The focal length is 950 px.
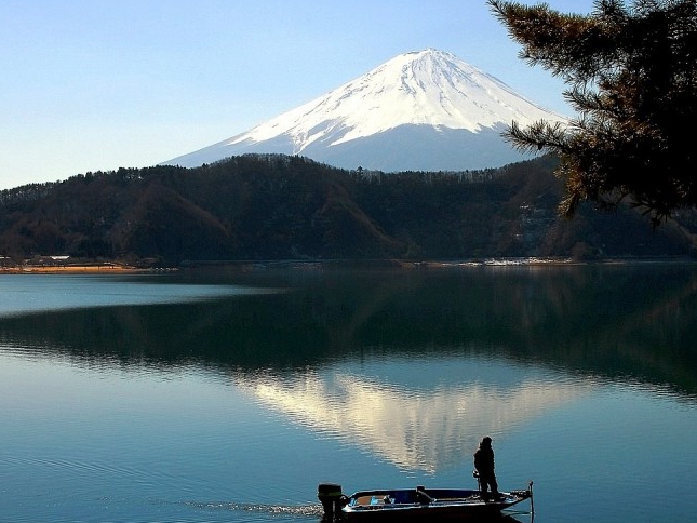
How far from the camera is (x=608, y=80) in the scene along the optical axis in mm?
12772

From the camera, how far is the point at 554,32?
40.6ft

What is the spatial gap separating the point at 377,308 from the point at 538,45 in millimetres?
62667

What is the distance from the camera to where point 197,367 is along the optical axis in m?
43.0

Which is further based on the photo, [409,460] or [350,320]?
[350,320]

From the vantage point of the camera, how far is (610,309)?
69930 mm

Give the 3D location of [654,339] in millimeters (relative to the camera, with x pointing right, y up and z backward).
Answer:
(16556, -4243, -50996)

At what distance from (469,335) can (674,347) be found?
11.7 metres

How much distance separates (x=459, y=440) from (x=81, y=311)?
5437cm

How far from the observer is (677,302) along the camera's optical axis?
75.2 metres

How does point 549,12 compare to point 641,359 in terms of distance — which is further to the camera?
point 641,359

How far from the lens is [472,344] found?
165 feet

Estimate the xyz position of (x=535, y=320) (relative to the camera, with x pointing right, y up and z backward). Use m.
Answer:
(12.66, -3.99, -63.98)

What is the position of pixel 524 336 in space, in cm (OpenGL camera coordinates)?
(1010, -431, -5423)

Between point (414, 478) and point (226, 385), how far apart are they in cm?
1636

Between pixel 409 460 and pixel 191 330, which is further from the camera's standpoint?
pixel 191 330

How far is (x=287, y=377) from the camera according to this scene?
130 feet

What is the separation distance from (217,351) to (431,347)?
36.1 ft

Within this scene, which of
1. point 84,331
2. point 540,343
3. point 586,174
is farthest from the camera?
point 84,331

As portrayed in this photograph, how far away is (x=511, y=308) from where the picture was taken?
7342 centimetres

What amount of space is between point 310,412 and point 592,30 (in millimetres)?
21249

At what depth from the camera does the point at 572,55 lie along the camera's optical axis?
12514 millimetres

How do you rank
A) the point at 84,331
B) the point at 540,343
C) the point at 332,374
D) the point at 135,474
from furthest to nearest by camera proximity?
the point at 84,331
the point at 540,343
the point at 332,374
the point at 135,474
